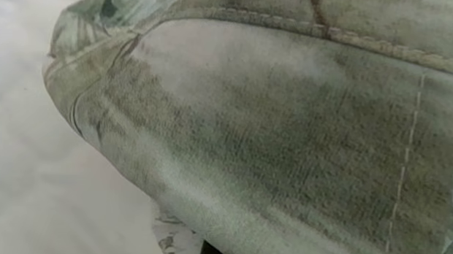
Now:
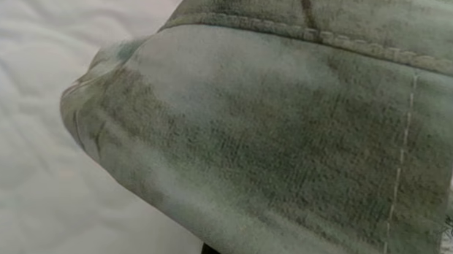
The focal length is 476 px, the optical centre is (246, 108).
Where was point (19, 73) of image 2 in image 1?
out of view
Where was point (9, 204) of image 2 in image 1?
out of view
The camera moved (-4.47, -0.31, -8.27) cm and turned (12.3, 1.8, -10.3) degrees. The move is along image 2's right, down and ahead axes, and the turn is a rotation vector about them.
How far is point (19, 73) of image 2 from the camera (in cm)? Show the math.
Match in image 1: out of view, so can't triangulate
Estimated depth ≈ 44.4 cm
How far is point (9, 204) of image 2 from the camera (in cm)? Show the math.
Match in image 1: out of view, so can't triangulate
Estimated depth ≈ 38.3 cm
